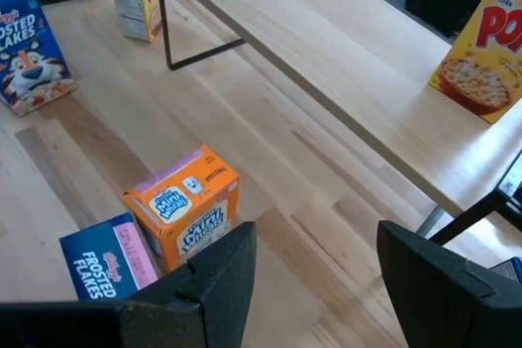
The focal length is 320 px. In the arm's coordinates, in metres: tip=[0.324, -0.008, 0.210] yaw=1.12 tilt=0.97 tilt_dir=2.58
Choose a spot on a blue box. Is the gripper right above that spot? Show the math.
Blue box: pixel (103, 260)
Going straight down, the gripper lands at: (262, 338)
Error right in the picture ≈ -0.105 m
Error up in the picture ≈ 0.019 m
Picture right, in the arm's axes = (cos(yaw), sin(yaw)) = (cos(1.12), sin(1.12)) = (0.436, 0.900)
Picture up, in the arm's axes = (-sin(yaw), cos(yaw)) = (-0.900, 0.436)
Move = error right × picture right + error up × picture up = -0.105 × (0.436, 0.900) + 0.019 × (-0.900, 0.436) = (-0.063, -0.086) m
Goal = tip + move = (0.324, -0.008) + (-0.063, -0.086) = (0.261, -0.094) m
Distance to move = √((-0.063)² + (-0.086)²) = 0.107 m
Lined up (within 0.02 m)? 0.107 ≥ 0.02, so no
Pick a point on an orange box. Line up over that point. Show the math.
Orange box: pixel (187, 206)
Going straight down, the gripper lands at: (262, 338)
Error right in the picture ≈ -0.064 m
Error up in the picture ≈ 0.061 m
Picture right, in the arm's axes = (cos(yaw), sin(yaw)) = (cos(1.12), sin(1.12)) = (0.436, 0.900)
Picture up, in the arm's axes = (-sin(yaw), cos(yaw)) = (-0.900, 0.436)
Move = error right × picture right + error up × picture up = -0.064 × (0.436, 0.900) + 0.061 × (-0.900, 0.436) = (-0.083, -0.031) m
Goal = tip + move = (0.324, -0.008) + (-0.083, -0.031) = (0.241, -0.039) m
Distance to move = √((-0.083)² + (-0.031)²) = 0.089 m
Already lined up (within 0.02 m)? 0.089 ≥ 0.02, so no
